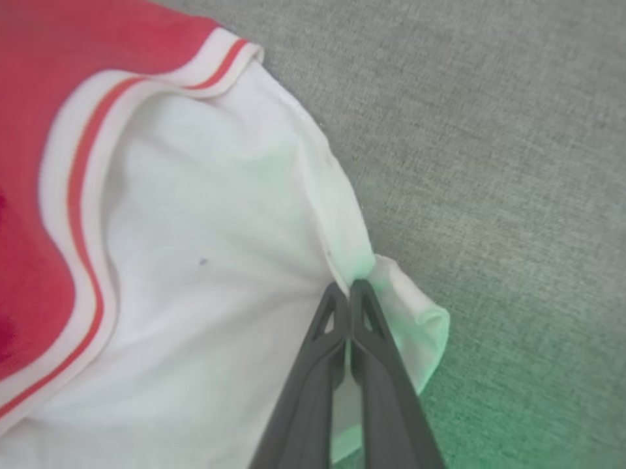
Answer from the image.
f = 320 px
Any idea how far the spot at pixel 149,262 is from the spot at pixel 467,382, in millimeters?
about 111 mm
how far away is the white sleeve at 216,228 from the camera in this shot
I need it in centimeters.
about 11.3 cm
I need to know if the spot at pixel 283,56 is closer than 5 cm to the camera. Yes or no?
no
